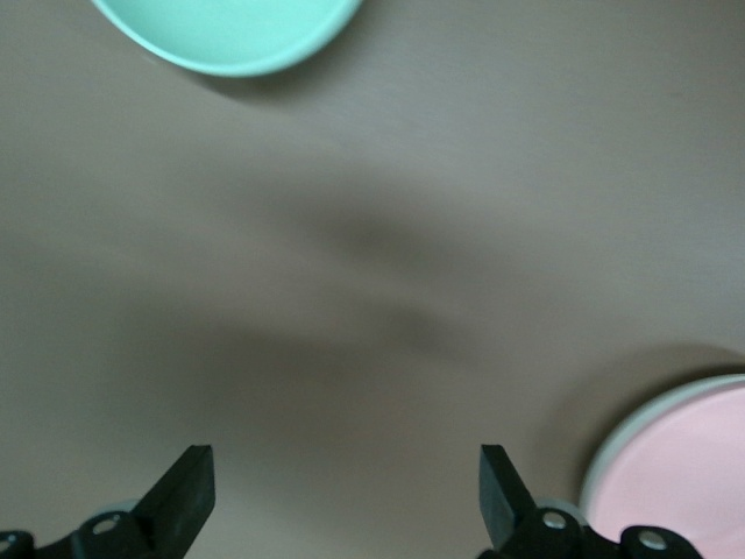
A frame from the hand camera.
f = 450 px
### Sideways, where's the light blue dish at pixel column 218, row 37 compared to the fingertips?
7.2 cm to the left

### How much does the wrist need to advance for the fingertips to be even with the light blue dish?
8.4 cm

### State the up/down offset of the light blue dish from the gripper's pointing line in the gripper's frame.
18.4 cm up

